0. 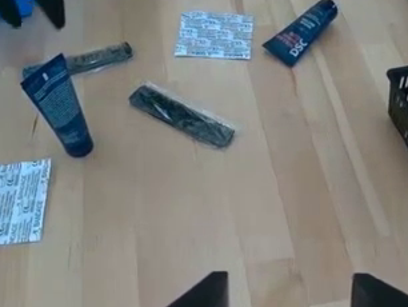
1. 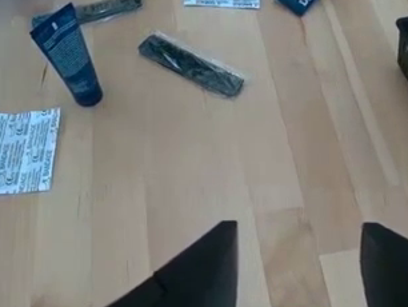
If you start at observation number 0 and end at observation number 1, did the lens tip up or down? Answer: down
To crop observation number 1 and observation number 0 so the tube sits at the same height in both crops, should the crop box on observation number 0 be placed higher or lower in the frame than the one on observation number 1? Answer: lower
